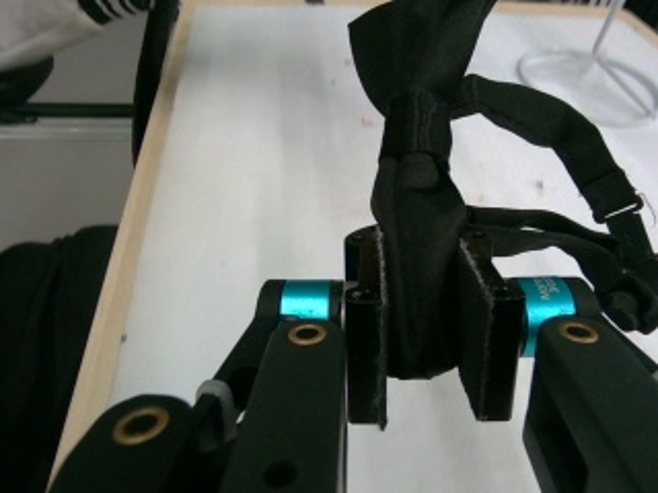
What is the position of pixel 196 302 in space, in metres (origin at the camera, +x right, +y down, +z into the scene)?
(-0.067, 0.029, 0.237)

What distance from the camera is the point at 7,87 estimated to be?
37.5cm

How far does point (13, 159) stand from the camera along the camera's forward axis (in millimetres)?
1276

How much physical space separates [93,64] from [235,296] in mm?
1669

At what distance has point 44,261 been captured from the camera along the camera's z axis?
40.4 centimetres

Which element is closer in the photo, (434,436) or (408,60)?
(408,60)

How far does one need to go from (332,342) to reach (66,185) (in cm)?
134.5

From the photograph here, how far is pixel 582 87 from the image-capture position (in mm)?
404

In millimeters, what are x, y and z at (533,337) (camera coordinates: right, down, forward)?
(35, 16, 75)

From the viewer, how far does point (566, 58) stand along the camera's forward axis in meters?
0.443

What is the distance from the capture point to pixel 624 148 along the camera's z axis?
1.127ft

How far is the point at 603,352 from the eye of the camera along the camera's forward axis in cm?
6.0

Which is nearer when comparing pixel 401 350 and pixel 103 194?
pixel 401 350

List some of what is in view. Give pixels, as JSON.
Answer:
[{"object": "bow tie", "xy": [420, 237]}]

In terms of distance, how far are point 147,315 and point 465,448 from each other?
0.540 ft

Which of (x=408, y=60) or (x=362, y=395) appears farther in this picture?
(x=408, y=60)

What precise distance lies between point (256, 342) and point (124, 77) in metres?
1.709

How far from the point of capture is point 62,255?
0.409 m
